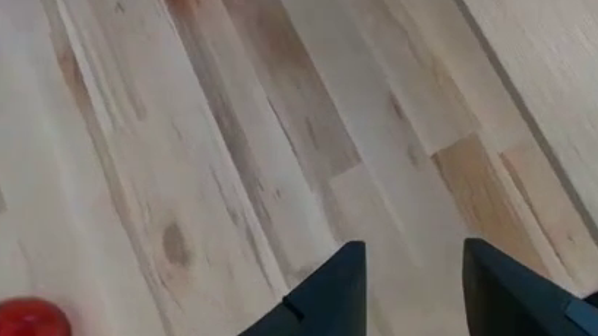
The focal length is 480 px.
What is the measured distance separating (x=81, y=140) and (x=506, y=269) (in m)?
0.393

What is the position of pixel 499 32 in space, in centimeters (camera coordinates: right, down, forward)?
(8.6, -5.8, 19.4)

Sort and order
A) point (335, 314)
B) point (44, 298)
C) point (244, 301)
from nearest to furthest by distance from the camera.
point (335, 314)
point (244, 301)
point (44, 298)

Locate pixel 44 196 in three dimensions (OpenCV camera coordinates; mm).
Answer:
(-199, 23, 408)

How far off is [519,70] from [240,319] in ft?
0.830

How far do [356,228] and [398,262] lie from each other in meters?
0.038

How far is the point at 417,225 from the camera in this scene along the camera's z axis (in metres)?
0.327

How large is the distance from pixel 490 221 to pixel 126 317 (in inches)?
10.73

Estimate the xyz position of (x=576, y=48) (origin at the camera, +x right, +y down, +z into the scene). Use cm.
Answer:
(11.6, -5.0, 18.4)

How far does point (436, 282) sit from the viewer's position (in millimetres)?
315

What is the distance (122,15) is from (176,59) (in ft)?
0.226

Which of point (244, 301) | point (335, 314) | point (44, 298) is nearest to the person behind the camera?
point (335, 314)

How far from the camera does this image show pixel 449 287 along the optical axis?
1.023ft

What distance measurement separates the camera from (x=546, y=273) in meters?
0.297

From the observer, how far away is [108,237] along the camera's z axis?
1.263 ft

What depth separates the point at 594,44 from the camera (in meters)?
0.182

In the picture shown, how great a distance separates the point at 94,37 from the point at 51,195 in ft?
0.449

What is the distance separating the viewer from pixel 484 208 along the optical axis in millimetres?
317

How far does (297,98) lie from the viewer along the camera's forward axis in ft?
1.222

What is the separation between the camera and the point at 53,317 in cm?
36.2

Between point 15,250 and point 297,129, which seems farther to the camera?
point 15,250

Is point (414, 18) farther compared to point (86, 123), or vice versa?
point (86, 123)
